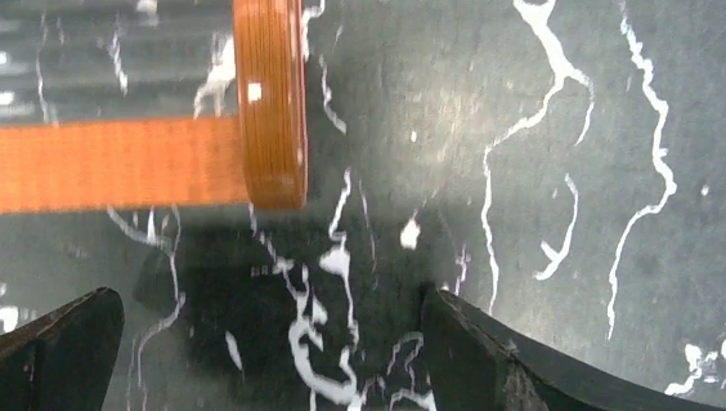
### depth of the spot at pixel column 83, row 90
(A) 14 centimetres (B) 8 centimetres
A

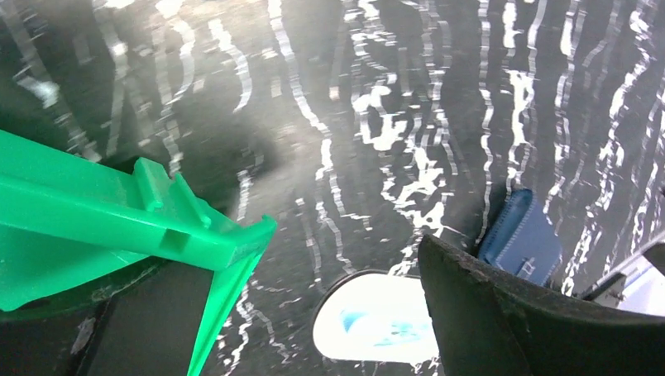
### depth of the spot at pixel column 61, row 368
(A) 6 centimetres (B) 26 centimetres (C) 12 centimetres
A

